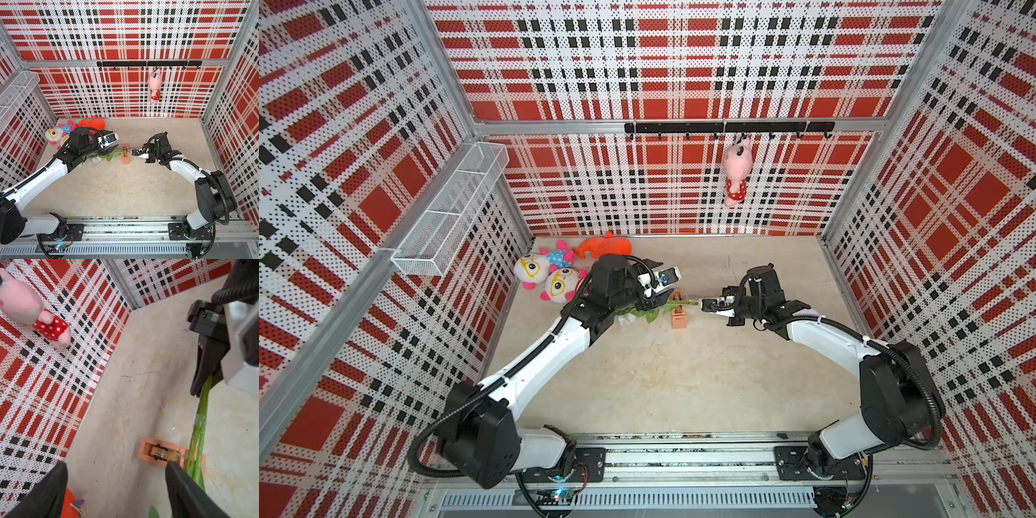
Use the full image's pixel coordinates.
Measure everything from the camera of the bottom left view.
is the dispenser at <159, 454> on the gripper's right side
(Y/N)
Y
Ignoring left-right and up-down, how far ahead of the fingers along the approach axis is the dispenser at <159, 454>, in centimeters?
12.8cm
